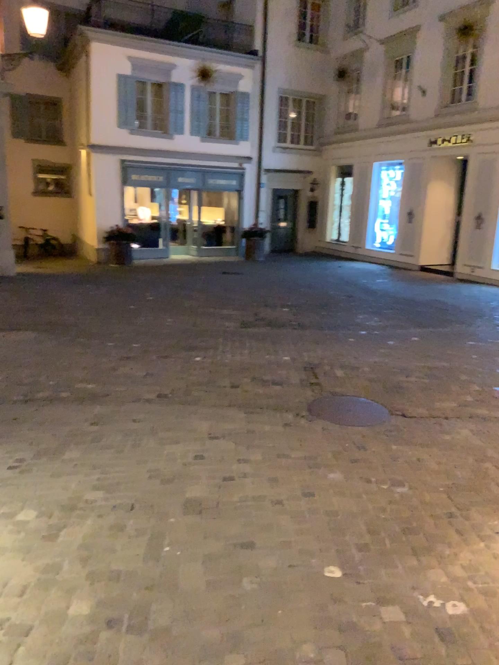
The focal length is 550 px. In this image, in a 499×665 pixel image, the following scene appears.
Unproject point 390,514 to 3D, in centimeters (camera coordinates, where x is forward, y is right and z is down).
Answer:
(320, 82, 110)

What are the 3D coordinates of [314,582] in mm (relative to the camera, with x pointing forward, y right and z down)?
(2590, 310, 1205)

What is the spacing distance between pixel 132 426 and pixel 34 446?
76 centimetres

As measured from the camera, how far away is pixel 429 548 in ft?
9.47

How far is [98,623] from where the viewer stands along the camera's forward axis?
7.48 ft

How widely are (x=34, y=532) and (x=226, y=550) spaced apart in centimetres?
103

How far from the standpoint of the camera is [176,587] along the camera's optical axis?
2.52 meters

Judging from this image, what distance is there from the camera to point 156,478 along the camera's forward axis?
357 cm

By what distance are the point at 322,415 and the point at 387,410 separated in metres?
0.62

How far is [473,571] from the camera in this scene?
2697 millimetres

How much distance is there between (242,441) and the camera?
421 centimetres

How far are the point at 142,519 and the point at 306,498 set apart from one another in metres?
0.99

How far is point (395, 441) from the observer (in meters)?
4.28

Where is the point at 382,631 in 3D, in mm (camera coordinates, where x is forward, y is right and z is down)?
(2289, 554, 1269)

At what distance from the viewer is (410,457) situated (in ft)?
13.2

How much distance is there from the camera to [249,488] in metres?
3.48
